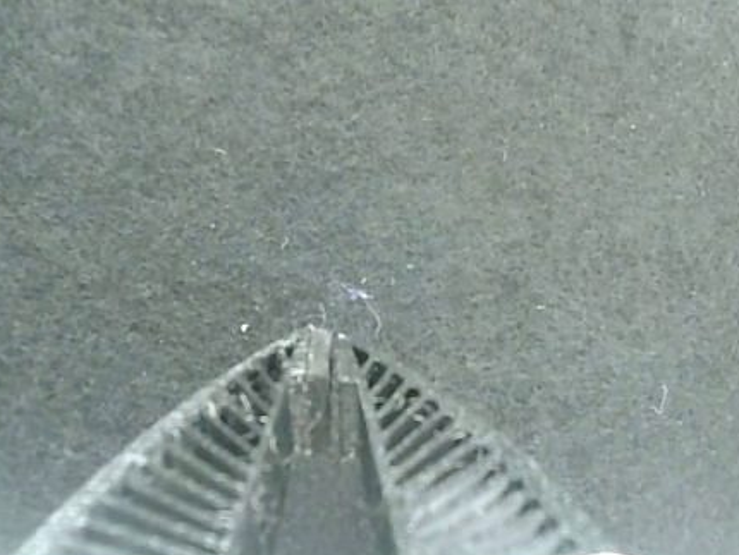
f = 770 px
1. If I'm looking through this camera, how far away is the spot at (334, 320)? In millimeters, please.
About 142 millimeters.
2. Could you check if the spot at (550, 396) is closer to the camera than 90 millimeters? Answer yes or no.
No.
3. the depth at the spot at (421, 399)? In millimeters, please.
About 114 millimeters.
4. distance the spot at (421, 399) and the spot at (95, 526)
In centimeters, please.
About 4.6 centimeters.
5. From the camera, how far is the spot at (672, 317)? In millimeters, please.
About 149 millimeters.
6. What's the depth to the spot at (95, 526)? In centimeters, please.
About 9.4 centimeters.
